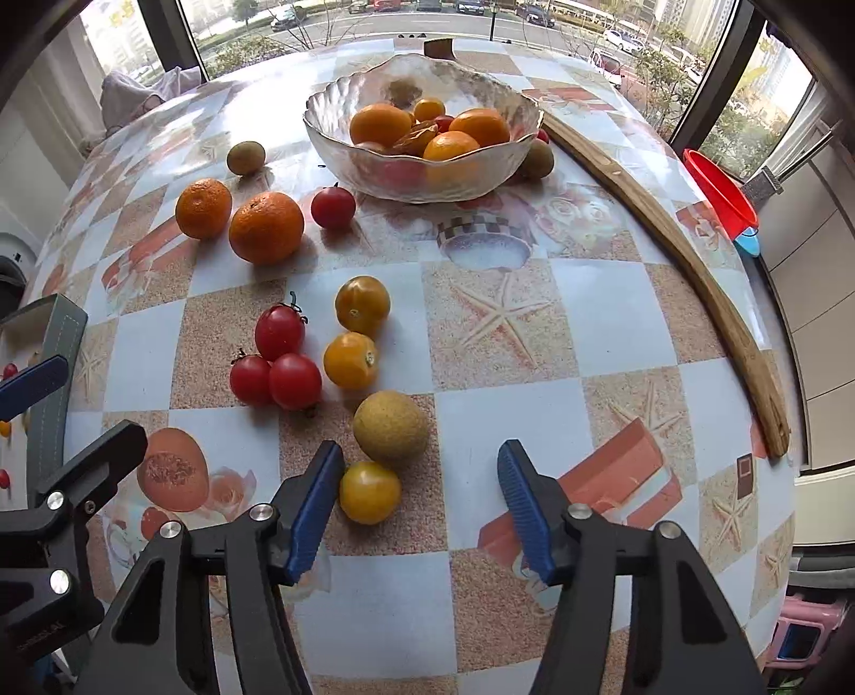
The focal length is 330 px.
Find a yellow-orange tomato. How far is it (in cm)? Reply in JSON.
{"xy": [351, 353], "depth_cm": 11.8}
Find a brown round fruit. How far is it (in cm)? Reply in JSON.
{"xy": [247, 155], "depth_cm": 16.3}
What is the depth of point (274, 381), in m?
0.116
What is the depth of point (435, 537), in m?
0.114
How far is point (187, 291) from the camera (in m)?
0.150
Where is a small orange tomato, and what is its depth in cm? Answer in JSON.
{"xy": [363, 302], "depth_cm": 12.4}
